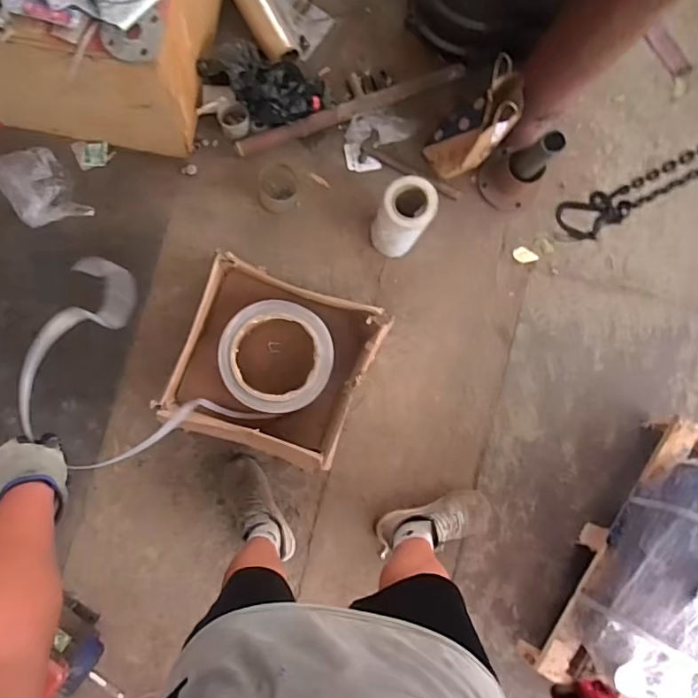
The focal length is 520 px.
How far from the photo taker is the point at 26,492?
52.4 centimetres

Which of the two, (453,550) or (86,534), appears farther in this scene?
(453,550)

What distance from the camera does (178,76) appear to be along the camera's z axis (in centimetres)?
115.3

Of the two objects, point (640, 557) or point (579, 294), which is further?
point (579, 294)

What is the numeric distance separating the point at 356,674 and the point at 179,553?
1.08 m

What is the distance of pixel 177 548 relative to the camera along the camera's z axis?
138.0 centimetres

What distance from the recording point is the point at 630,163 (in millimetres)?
1683

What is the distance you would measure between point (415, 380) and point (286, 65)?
0.91 metres

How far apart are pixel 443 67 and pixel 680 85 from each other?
73.7 centimetres

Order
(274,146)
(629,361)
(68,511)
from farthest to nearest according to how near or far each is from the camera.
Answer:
(629,361) → (274,146) → (68,511)

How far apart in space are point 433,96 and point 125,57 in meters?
0.87

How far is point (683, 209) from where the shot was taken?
5.509 feet

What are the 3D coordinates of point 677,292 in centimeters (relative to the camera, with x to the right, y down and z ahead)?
(95.2, -16.0, 168.3)

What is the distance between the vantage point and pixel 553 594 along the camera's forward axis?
1.52m

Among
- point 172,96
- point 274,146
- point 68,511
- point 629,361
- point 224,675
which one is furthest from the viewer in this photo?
point 629,361

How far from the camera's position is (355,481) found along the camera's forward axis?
1440 millimetres

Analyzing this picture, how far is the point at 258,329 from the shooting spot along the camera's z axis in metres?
1.39

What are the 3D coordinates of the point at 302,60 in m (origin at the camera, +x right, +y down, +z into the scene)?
(-0.139, -0.813, 1.512)

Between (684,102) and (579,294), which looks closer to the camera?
(579,294)

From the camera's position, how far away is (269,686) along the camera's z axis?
1.498ft

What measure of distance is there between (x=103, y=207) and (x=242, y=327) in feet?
1.75

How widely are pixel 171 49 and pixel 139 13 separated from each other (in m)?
0.09

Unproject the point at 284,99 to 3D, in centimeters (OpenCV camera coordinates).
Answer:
(-17.5, -64.1, 136.8)
